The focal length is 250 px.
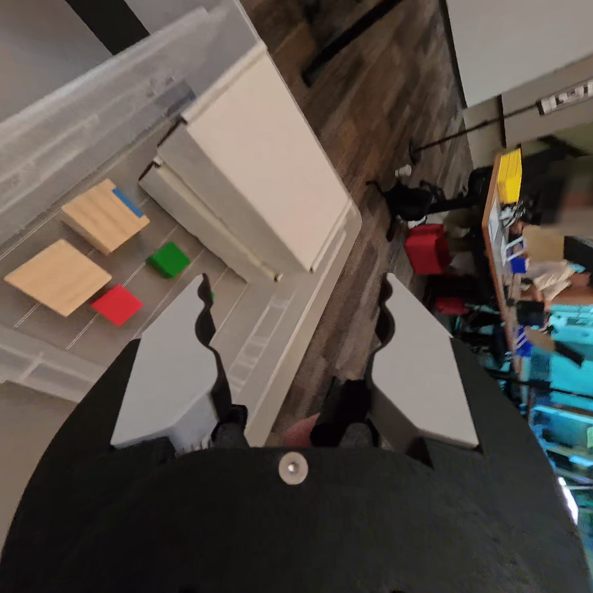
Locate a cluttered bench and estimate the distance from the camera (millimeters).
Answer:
(513, 224), 1895 millimeters

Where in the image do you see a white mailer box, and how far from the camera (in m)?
(266,179), 0.202 m

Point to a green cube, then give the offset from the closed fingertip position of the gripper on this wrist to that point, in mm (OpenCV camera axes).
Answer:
(168,258), offset (-118, -20, 76)

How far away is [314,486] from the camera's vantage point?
0.047m

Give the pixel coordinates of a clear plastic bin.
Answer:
(96, 83)

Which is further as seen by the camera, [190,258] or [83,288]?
[190,258]

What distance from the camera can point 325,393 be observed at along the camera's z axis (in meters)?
1.626

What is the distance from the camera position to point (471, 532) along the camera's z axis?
42 mm

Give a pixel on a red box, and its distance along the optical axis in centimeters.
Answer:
(426, 247), 225.5 centimeters

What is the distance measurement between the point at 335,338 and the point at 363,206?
101.6 centimetres

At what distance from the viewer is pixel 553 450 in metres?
4.525

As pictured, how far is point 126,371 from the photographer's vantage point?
0.073m

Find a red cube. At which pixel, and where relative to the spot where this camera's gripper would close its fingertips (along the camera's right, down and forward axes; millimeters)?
(117, 303), offset (-146, 20, 49)

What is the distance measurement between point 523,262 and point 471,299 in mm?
607

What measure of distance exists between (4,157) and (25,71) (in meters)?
0.135

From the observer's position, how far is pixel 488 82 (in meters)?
3.207

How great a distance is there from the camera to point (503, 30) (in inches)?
109.28

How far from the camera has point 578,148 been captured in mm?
3995

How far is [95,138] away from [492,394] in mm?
256

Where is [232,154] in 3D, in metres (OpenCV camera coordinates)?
(-0.046, -0.103, 0.180)

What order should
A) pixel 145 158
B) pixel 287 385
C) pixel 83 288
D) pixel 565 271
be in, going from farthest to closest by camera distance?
1. pixel 565 271
2. pixel 287 385
3. pixel 145 158
4. pixel 83 288

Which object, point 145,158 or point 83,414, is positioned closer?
point 83,414

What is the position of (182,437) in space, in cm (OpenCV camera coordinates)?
(-2.8, 3.5, 6.2)
